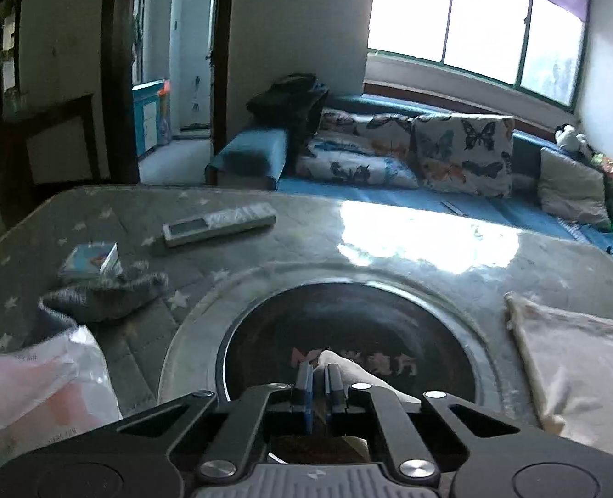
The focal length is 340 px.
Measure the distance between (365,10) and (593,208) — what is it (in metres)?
1.73

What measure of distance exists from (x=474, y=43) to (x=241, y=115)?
182.6 cm

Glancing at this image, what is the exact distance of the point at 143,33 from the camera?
2758 mm

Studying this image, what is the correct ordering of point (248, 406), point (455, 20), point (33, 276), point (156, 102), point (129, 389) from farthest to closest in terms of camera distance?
1. point (156, 102)
2. point (455, 20)
3. point (33, 276)
4. point (129, 389)
5. point (248, 406)

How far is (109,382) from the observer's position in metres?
0.19

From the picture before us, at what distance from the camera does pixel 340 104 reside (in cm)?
163.9

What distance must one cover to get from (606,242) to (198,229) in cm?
197.8

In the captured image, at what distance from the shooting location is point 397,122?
1.60 m

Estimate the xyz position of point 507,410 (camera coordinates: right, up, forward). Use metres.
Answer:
(0.170, -0.131, 0.227)

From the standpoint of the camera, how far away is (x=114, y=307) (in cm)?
27.1

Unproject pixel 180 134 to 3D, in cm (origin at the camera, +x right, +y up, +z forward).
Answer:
(-141.3, 131.8, 351.8)

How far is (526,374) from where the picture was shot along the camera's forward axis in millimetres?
260

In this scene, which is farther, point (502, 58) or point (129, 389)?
point (502, 58)

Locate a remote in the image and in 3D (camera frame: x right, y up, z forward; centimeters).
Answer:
(220, 230), at (-10.7, 2.5, 41.7)

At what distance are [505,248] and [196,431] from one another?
521 millimetres

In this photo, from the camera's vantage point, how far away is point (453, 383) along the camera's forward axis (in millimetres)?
256

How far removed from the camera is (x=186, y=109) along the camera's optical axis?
11.829 feet

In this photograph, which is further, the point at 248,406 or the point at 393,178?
the point at 393,178
